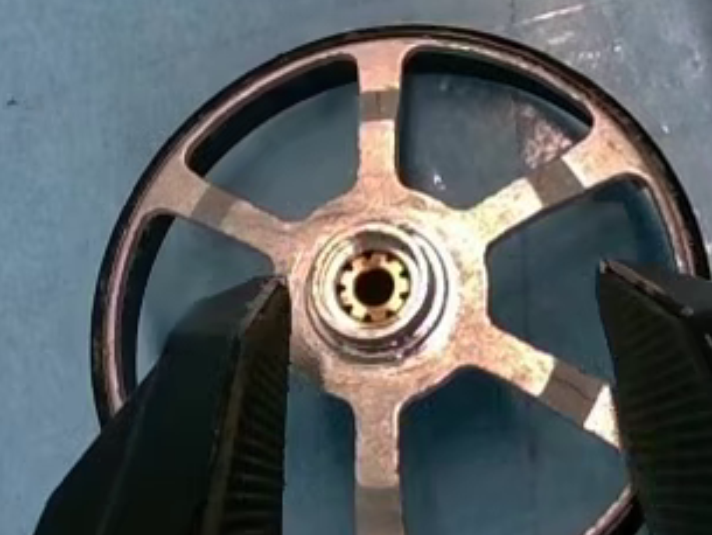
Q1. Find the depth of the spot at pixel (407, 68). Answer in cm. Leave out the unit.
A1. 14

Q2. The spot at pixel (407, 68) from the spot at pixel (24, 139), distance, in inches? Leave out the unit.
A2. 3

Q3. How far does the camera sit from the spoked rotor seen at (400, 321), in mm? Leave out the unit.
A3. 126

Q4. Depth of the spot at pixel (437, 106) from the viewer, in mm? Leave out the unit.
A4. 150

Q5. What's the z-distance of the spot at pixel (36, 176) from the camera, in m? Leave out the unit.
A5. 0.17

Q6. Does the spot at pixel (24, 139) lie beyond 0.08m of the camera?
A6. yep

